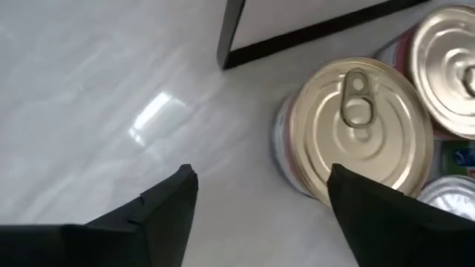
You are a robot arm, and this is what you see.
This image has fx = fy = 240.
Question: gripper too close to the top can at (442,48). which way should it move sideways, left or right?
Answer: left

Question: What lateral direction should the gripper take to retreat from the silver-lidded tin at (447,193)?
Answer: left

Question: To get the top can at (442,48) to the silver-lidded tin at (447,193), which way does it have to go in the frame: down or up?
Answer: down

